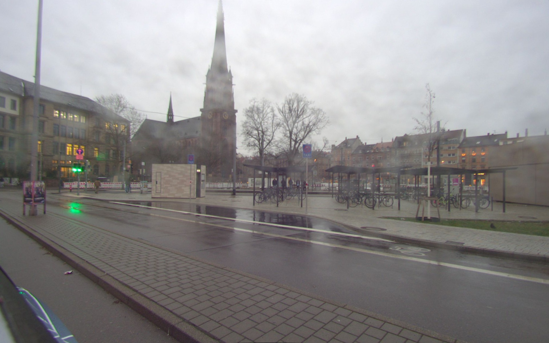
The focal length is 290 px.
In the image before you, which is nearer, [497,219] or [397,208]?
[497,219]

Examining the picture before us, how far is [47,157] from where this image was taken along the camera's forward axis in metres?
67.8

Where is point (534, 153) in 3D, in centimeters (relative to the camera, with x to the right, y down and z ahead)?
(1869, -121, 2014)

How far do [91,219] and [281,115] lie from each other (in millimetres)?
58907

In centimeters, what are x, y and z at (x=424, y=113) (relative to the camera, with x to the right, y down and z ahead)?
(686, -247, 1270)

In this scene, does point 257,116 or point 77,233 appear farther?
point 257,116

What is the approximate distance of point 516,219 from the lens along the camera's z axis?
13.8m

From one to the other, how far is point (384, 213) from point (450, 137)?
5585 millimetres

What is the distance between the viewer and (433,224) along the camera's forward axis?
11.0 m

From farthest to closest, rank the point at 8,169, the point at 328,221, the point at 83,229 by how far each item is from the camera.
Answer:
1. the point at 8,169
2. the point at 328,221
3. the point at 83,229

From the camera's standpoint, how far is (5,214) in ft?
36.7

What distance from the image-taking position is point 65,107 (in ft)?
234

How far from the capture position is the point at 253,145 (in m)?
63.5

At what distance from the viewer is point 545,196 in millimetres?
19247

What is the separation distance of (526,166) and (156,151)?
214 feet

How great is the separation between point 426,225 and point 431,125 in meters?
4.25

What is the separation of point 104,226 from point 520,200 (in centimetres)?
2709

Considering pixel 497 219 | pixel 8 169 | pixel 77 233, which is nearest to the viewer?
pixel 77 233

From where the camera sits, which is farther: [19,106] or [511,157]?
[19,106]

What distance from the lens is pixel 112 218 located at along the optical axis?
1106 centimetres

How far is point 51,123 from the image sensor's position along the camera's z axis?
68.7 metres

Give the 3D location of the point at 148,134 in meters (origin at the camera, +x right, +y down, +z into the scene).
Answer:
(-28.34, -8.13, 66.20)

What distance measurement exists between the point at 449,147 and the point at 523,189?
1481 cm
